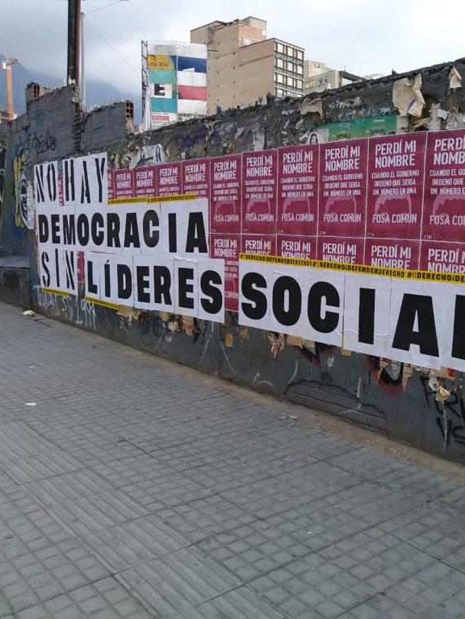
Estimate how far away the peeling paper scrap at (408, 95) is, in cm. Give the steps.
Endpoints: (418, 74), (418, 117)
Actual size ≈ 37.4 cm
Size in pixels = 117 - 74 = 43 px
Focal length ≈ 560 px
Distance from the camera = focal length · actual size / size in pixels = 560 · 37.4 / 43 = 487.1 cm
